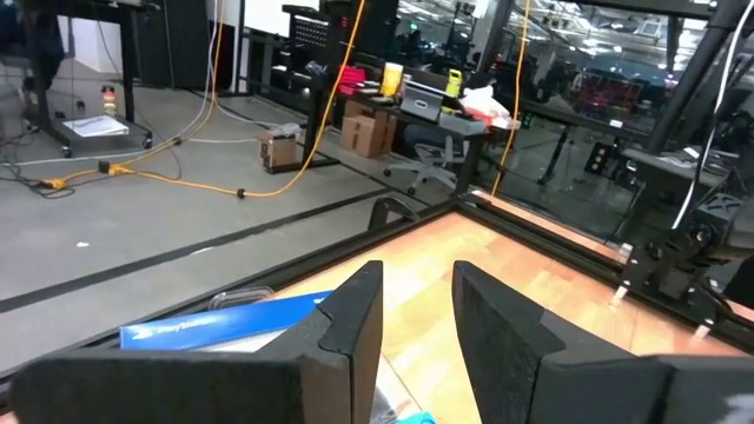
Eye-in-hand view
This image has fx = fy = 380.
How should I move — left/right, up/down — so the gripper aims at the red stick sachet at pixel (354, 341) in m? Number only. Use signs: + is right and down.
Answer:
Not in frame.
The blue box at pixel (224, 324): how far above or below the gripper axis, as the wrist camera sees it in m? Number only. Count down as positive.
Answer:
0.118
